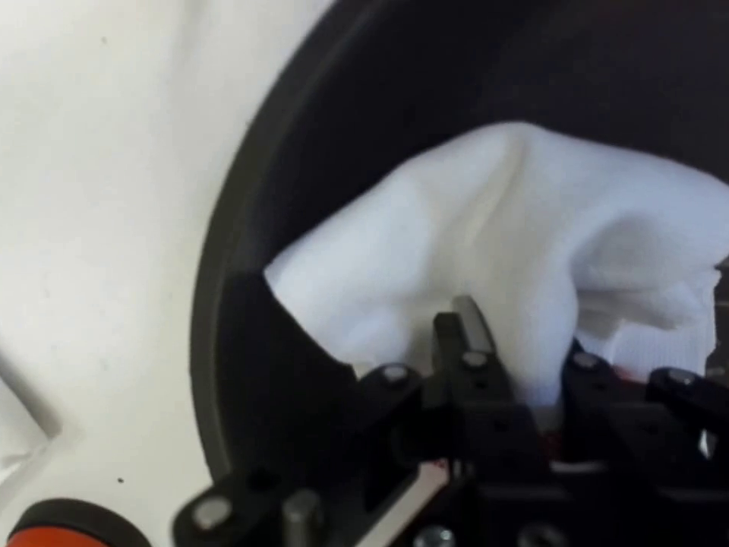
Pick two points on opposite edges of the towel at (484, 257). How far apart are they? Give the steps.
Physical size ≈ 11.1 cm
Edge pixels: (333, 215), (713, 322)
Apparent size = √((713 - 333)² + (322 - 215)²) = 395 px
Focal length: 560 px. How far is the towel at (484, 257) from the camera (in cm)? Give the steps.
Distance = focal length × physical size / apparent size = 560 × 11.1 / 395 = 15.7 cm
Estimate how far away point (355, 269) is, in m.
0.153
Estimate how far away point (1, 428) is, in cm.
24.8
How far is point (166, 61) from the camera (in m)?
0.170
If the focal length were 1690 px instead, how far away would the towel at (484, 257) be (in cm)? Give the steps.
Distance = focal length × physical size / apparent size = 1690 × 11.1 / 395 = 47.5 cm
